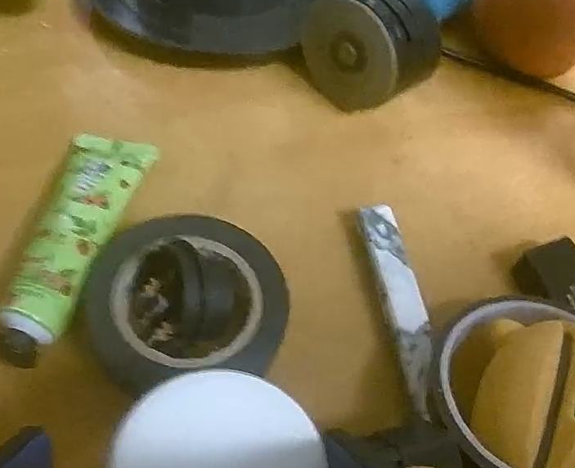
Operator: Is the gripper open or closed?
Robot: It can't be told, because the gripper's jaws aren't clearly visible in the photo.
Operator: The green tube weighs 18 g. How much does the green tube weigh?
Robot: The green tube weighs 18 g.
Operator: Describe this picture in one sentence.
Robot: A slightly blurry view of a wooden-looking table holding a green tube, a dark ring like a roll of tape, a white and grey marbled stick, a rounded white object and a round container with something yellow inside.
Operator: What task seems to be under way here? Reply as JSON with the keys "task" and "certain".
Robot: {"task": "possibly picking up or sorting small items on a table", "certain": false}
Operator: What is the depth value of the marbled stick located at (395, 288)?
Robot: 8.2 inches.
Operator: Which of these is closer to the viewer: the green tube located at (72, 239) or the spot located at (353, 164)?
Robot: The green tube.
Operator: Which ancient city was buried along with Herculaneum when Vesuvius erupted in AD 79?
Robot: Pompeii was buried along with Herculaneum.
